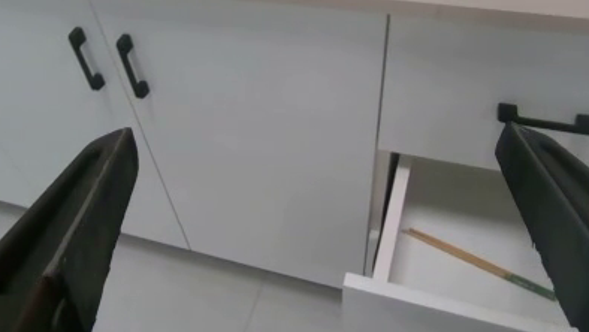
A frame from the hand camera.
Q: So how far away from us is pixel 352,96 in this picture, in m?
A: Its depth is about 0.620 metres.
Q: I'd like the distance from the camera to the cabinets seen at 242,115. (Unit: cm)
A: About 70.2 centimetres from the camera.
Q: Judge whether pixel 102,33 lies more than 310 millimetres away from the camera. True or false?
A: true
